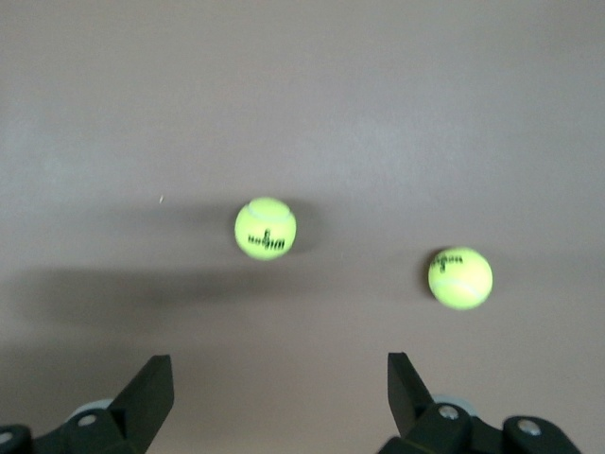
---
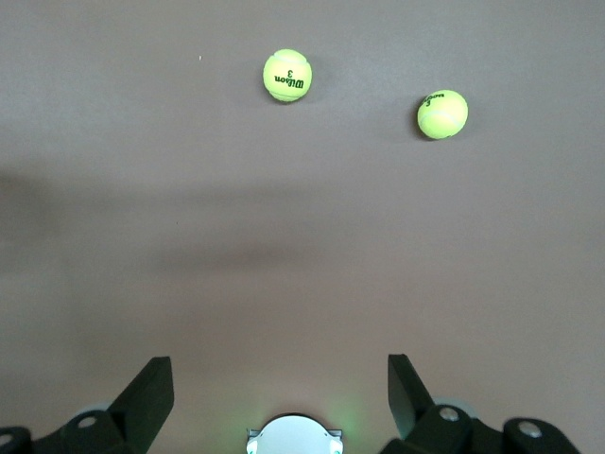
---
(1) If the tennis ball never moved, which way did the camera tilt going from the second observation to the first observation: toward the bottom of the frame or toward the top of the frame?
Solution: toward the top of the frame
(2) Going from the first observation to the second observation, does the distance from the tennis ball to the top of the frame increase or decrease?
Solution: decrease
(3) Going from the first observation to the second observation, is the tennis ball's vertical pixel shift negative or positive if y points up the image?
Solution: positive
